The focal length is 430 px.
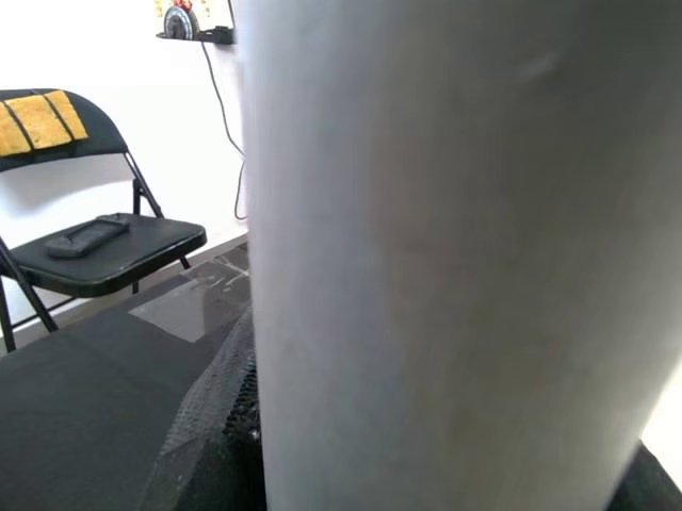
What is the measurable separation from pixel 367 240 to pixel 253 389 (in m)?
0.03

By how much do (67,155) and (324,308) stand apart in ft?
3.86

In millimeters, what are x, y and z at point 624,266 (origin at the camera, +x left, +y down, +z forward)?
(-30, 2, 45)

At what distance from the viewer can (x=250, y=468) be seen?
0.06 m

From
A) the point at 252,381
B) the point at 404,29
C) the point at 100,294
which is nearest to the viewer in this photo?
the point at 404,29

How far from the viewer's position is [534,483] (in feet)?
0.19

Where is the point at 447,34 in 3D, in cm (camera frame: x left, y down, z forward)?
(-0.9, -1.9, 3.7)

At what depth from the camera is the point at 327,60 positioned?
0.04 metres

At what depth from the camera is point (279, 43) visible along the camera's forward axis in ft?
0.14

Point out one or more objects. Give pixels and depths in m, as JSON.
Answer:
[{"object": "black folding chair", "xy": [101, 249], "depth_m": 0.986}]

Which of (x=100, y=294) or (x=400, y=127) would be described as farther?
(x=100, y=294)

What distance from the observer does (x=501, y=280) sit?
0.05 meters

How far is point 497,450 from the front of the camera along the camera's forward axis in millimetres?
56

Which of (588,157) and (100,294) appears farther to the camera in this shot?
(100,294)

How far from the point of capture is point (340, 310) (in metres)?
0.05

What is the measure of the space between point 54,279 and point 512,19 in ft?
3.47

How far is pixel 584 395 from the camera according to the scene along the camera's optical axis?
52 millimetres

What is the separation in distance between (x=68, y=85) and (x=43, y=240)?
1.237 feet
